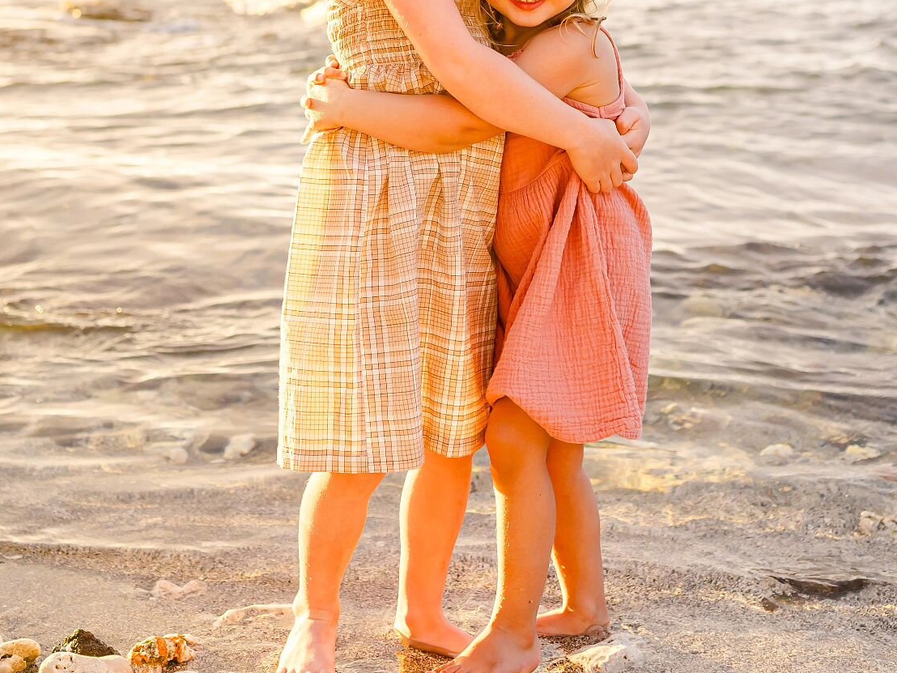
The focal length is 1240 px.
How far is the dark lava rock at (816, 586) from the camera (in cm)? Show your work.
Endpoints: (775, 580), (870, 581)
True span ≈ 22.9 cm
Apparent span = √((870 - 775)² + (581 - 580)²) = 95 px
Distance from the camera = focal length · true span / apparent span = 1240 · 22.9 / 95 = 298.9 cm
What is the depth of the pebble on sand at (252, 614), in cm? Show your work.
Endpoints: (215, 619), (292, 606)
True span ≈ 17.8 cm
Apparent span = √((292 - 215)² + (619 - 606)²) = 78 px
Distance from the camera = focal length · true span / apparent span = 1240 · 17.8 / 78 = 283.0 cm
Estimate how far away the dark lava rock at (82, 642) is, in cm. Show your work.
Endpoints: (55, 644), (118, 652)
True span ≈ 13.2 cm
Apparent span = √((118 - 55)² + (652 - 644)²) = 64 px
Distance from the camera = focal length · true span / apparent span = 1240 · 13.2 / 64 = 255.8 cm
